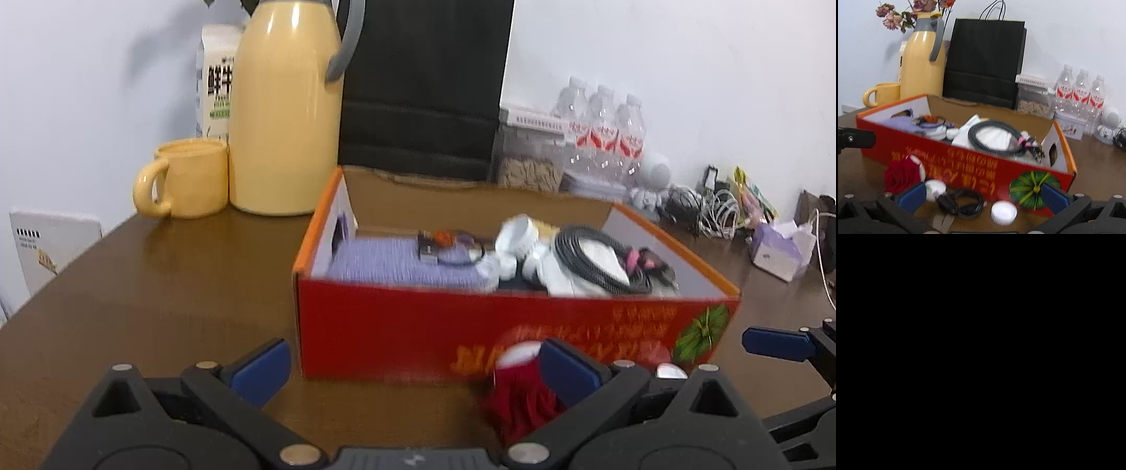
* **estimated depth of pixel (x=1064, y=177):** 17.0 centimetres
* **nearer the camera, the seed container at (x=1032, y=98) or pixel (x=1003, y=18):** the seed container at (x=1032, y=98)
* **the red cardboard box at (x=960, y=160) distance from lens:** 20.0 centimetres
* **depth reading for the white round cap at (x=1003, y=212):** 18.2 centimetres
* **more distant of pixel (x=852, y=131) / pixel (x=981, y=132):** pixel (x=981, y=132)
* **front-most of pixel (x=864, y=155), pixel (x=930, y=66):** pixel (x=864, y=155)
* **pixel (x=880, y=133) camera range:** 22.9 centimetres
